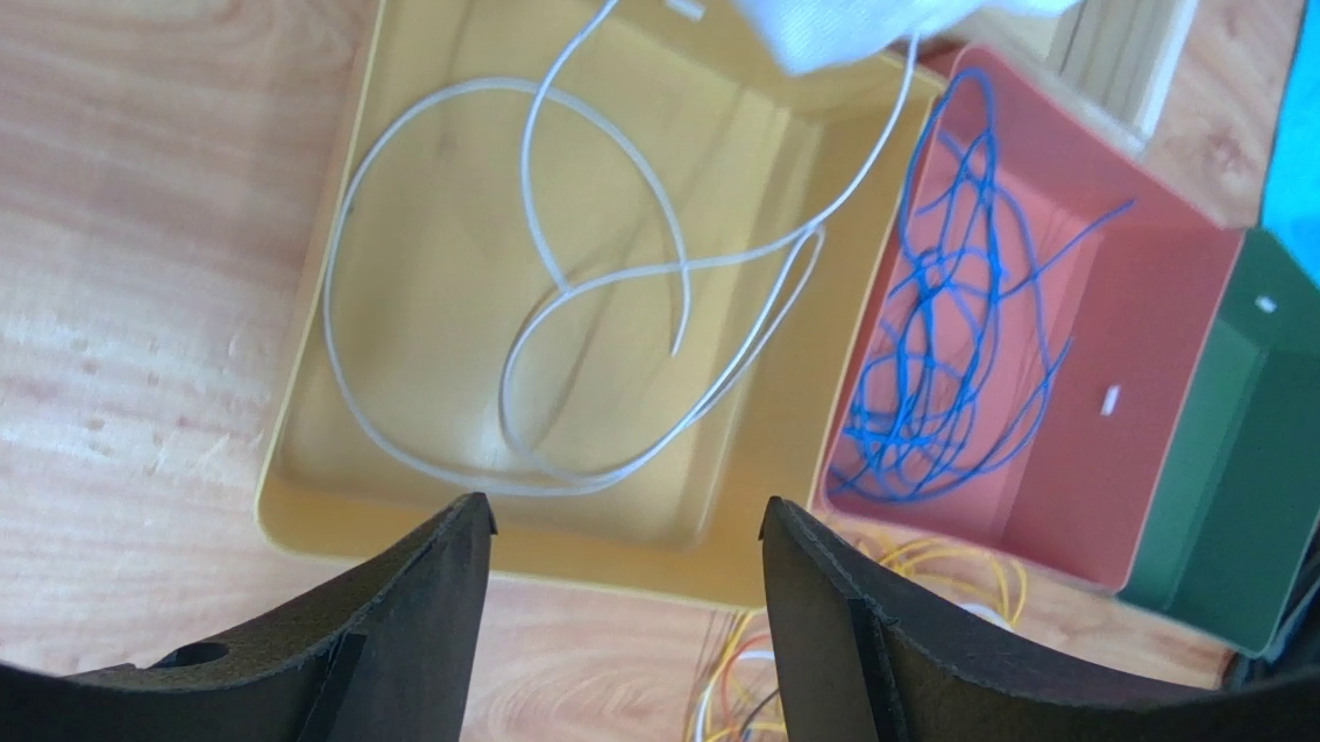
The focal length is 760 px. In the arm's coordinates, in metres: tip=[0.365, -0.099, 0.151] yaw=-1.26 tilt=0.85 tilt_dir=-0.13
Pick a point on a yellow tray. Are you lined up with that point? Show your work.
Yellow tray: at (433, 365)
Going straight down, the gripper lands at: (458, 432)
Gap right in the image ≈ -0.008 m
Gap up in the image ≈ 0.024 m
Image right, in the arm's axes = (cos(yaw), sin(yaw)) = (cos(-1.26), sin(-1.26)) = (0.306, -0.952)
Image up, in the arm's axes = (-sin(yaw), cos(yaw)) = (0.952, 0.306)
Move = gap right × image right + gap up × image up = -0.008 × (0.306, -0.952) + 0.024 × (0.952, 0.306) = (0.020, 0.015) m
New position = tip + move = (0.365, -0.099) + (0.020, 0.015) = (0.385, -0.084) m
Length of the move = √(0.020² + 0.015²) = 0.025 m
Lined up (within 0.02 m)? 0.025 ≥ 0.02, so no
